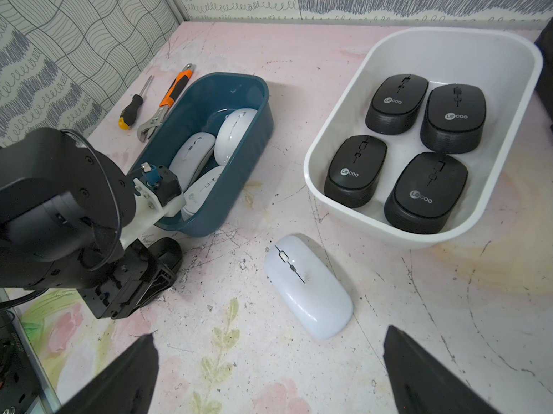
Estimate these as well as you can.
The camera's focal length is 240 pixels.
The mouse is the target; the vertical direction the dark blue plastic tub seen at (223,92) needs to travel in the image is down.
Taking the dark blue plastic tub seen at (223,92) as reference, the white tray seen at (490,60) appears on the right side in the photo.
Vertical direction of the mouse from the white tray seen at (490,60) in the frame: down
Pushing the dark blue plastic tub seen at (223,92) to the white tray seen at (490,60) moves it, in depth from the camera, closer
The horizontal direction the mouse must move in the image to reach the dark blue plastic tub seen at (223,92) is left.
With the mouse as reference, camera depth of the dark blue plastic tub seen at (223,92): farther.
